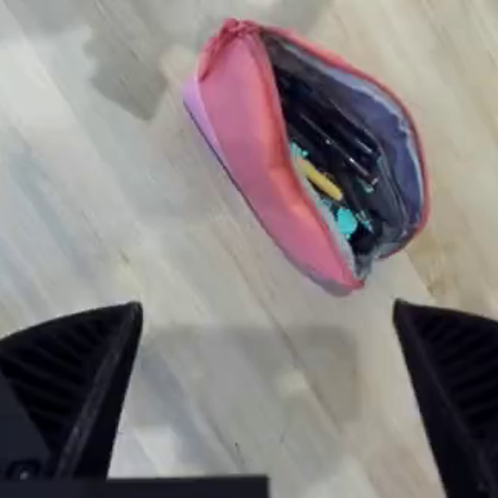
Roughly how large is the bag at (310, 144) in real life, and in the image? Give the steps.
Real size: about 21.7 cm
Endpoints: (213, 39), (404, 244)
Size in pixels = sqrt((404 - 213)^2 + (244 - 39)^2) = 280 px
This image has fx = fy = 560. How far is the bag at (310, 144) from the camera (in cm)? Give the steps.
Distance = focal length * real size / size in pixels = 560 * 21.7 / 280 = 43.4 cm
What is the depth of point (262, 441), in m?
0.48
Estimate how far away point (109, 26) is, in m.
0.47
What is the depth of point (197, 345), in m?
0.48
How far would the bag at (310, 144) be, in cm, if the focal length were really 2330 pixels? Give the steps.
Distance = focal length * real size / size in pixels = 2330 * 21.7 / 280 = 180.6 cm
